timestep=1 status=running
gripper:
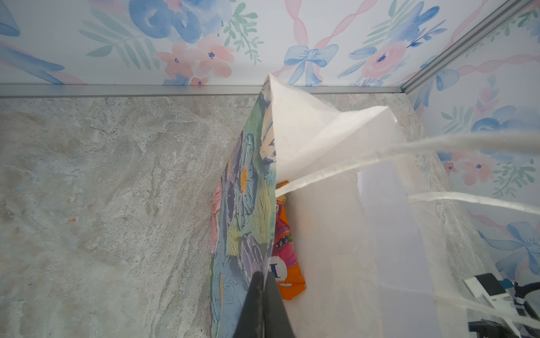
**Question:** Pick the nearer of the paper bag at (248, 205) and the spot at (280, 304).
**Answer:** In the depth comparison of the paper bag at (248, 205) and the spot at (280, 304), the closer one is the spot at (280, 304).

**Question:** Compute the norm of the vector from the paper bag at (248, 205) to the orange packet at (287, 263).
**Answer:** The Euclidean distance from the paper bag at (248, 205) to the orange packet at (287, 263) measures 19.0 cm.

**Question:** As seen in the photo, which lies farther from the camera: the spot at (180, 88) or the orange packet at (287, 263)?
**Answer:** Between the spot at (180, 88) and the orange packet at (287, 263), the greater distance from the camera belongs to the spot at (180, 88).

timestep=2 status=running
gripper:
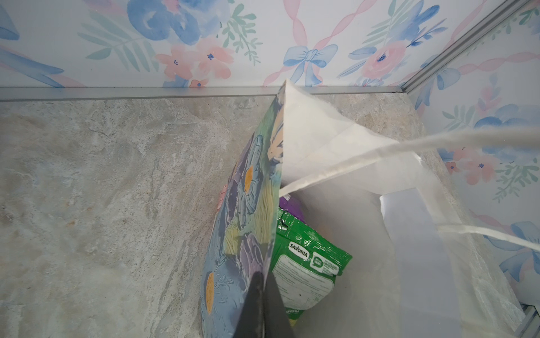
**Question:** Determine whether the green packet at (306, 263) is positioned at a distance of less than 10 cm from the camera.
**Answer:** no

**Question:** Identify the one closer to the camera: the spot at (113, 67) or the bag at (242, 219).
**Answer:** When the spot at (113, 67) and the bag at (242, 219) are compared by distance to the camera, the closer is the bag at (242, 219).

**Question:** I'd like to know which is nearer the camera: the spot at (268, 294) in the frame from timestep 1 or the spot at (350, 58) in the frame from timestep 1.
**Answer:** Of the spot at (350, 58) in the frame from timestep 1 and the spot at (268, 294) in the frame from timestep 1, the one nearer the lens is the spot at (268, 294) in the frame from timestep 1.

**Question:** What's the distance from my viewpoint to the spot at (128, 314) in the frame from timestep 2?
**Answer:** The spot at (128, 314) in the frame from timestep 2 has a depth from the camera of 25.8 cm.

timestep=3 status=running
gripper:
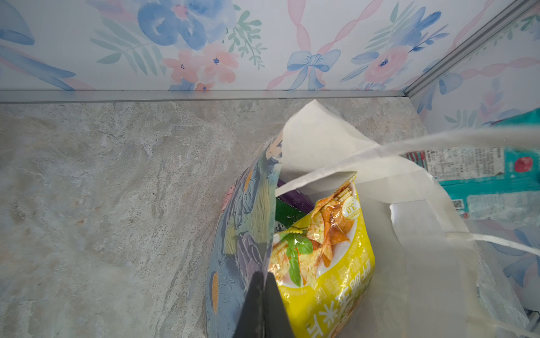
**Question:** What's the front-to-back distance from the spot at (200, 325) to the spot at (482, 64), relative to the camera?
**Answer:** In this image, the spot at (482, 64) is behind the spot at (200, 325) by roughly 28.1 cm.

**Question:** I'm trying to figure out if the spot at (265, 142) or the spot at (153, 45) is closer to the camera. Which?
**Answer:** Between the spot at (153, 45) and the spot at (265, 142), the nearer to the camera turns out to be the spot at (153, 45).

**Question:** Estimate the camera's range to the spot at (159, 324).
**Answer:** The range from the camera to the spot at (159, 324) is 26.7 cm.

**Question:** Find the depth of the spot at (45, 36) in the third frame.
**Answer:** The spot at (45, 36) in the third frame has a depth from the camera of 27.2 cm.

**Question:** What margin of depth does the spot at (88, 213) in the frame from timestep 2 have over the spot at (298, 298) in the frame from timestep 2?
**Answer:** Compared with the spot at (298, 298) in the frame from timestep 2, the spot at (88, 213) in the frame from timestep 2 is farther from the lens by 8.4 cm.

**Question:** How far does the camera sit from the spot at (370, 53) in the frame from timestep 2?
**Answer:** Looking through the camera, the spot at (370, 53) in the frame from timestep 2 is about 51.8 cm away.

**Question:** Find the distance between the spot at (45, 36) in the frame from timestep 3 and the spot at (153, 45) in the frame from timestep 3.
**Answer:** The straight-line distance between the spot at (45, 36) in the frame from timestep 3 and the spot at (153, 45) in the frame from timestep 3 is 13.6 cm.

